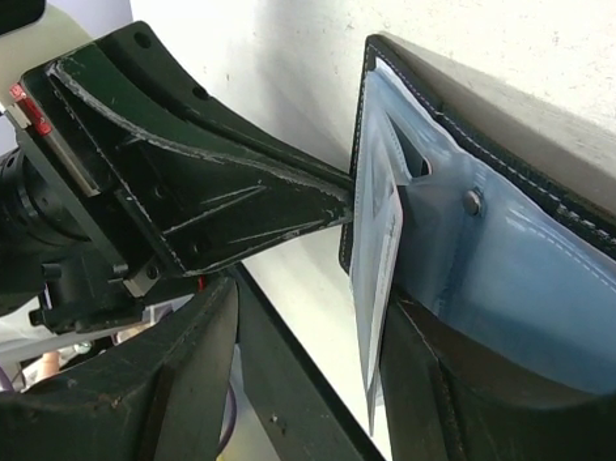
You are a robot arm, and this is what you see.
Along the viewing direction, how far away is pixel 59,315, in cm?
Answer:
Approximately 42.0 cm.
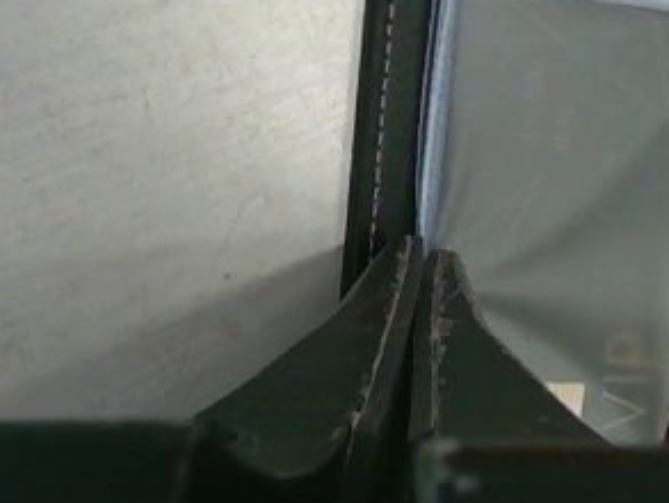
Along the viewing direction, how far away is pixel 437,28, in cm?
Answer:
Approximately 14.7 cm.
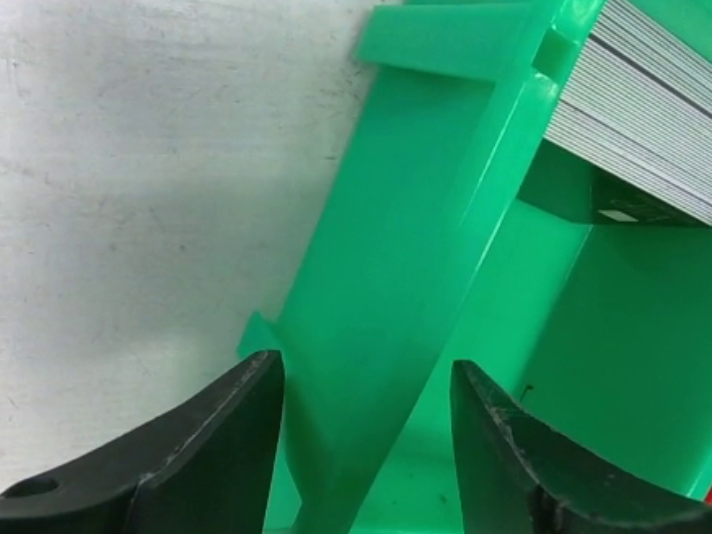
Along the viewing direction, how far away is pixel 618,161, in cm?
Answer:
Approximately 15.3 cm.
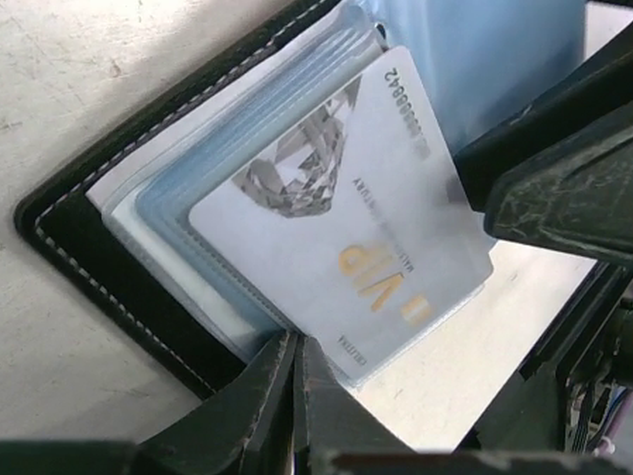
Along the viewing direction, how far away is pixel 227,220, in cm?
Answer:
Approximately 12.0 cm.
